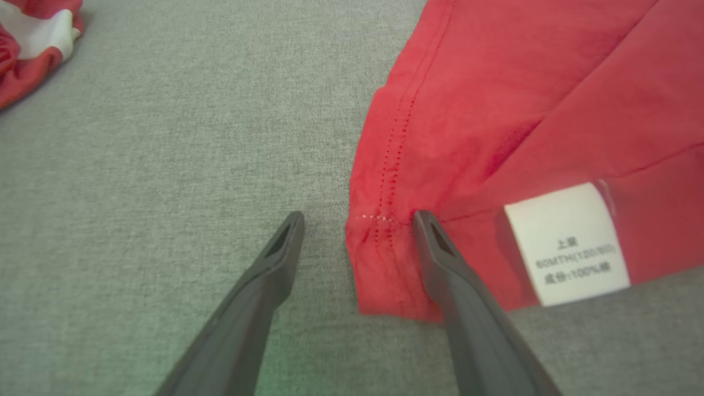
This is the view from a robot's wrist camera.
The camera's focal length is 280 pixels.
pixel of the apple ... not in this picture
garment pixel ... (504, 109)
farther of the spot at pixel (501, 183) and the spot at pixel (486, 67) ... the spot at pixel (486, 67)
3D distance between the spot at pixel (246, 144) and the spot at pixel (309, 75) ... 50 millimetres
